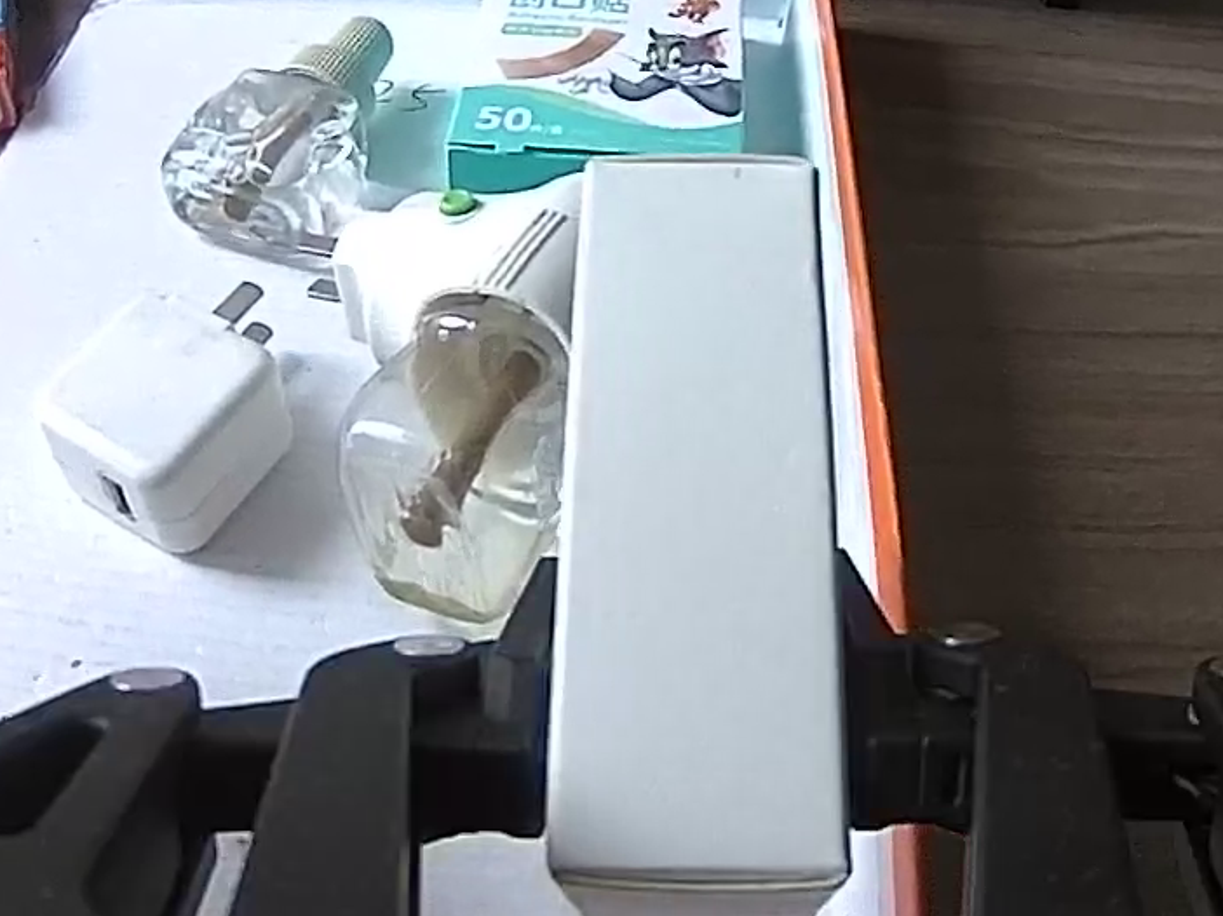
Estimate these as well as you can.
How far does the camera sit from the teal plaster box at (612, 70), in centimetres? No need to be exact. 32 cm.
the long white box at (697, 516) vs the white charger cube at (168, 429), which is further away The white charger cube.
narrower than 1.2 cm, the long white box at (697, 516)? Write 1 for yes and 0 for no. 0
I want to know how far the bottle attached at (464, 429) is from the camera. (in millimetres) 229 mm.
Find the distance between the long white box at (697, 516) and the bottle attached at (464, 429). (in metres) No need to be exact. 0.13 m.
